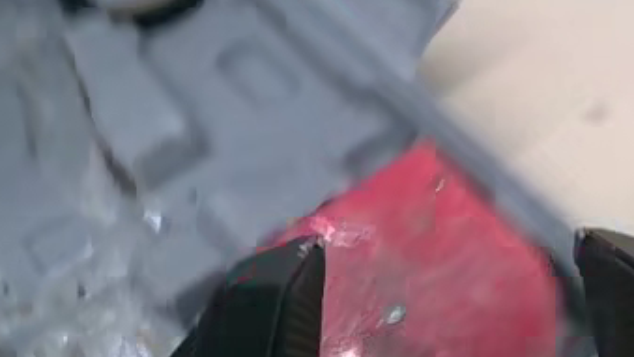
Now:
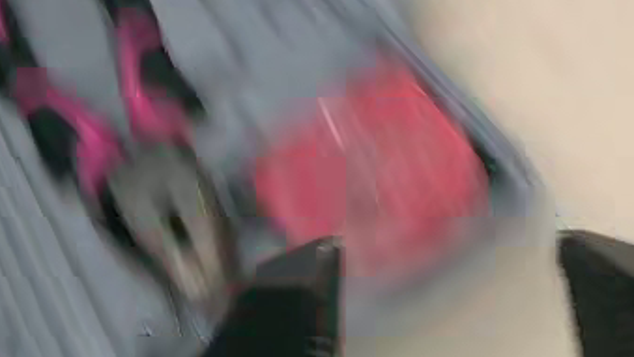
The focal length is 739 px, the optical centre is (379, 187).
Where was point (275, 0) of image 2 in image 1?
[248, 63]
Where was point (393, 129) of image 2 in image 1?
[425, 229]
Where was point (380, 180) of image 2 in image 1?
[414, 306]
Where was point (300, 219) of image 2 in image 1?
out of view
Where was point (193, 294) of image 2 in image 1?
out of view
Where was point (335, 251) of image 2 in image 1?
on the gripper
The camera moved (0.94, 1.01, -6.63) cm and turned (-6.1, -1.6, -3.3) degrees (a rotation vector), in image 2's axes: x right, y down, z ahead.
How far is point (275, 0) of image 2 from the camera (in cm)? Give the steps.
Same point in image 1: (248, 63)
Lens distortion: small
Without the rotation = (248, 63) rotated by (6.1, 1.6, 3.3) degrees = (276, -26)
Disparity in y = -26 - 0 = -26 px
Pixels from centre = -26 - 187 = -213 px
Depth = (focal length * move down - pixels from centre * move ahead) / disparity = (739 * 1.01 - (-213) * (-6.63)) / (-26) = (746.39 - 1412.19) / (-26) = -665.8 / (-26) = 25.6 cm
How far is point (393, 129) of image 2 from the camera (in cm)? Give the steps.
Same point in image 1: (425, 229)
Lens distortion: small
Without the rotation = (425, 229) rotated by (6.1, 1.6, 3.3) degrees = (446, 153)
Disparity in x = 446 - 393 = 53 px
Pixels from centre = 446 - 379 = 67 px
Depth = (focal length * move right - pixels from centre * move ahead) / disparity = (739 * 0.94 - 67 * (-6.63)) / 53 = (694.66 - (-444.21)) / 53 = 1138.87 / 53 = 21.5 cm
